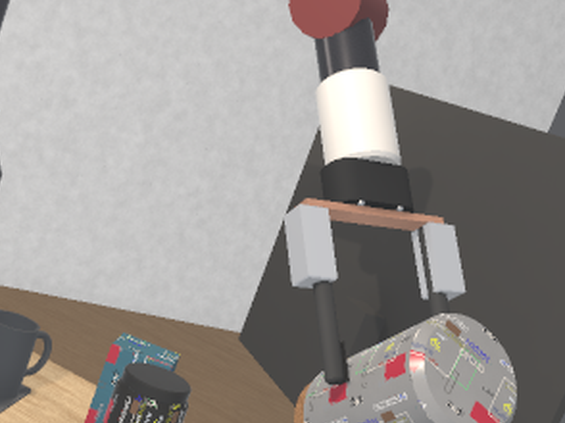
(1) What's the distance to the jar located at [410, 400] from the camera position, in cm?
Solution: 62.6
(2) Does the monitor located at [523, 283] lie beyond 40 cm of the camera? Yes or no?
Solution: yes
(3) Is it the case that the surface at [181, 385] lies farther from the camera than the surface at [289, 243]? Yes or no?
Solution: yes
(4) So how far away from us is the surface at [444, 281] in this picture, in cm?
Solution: 75.1
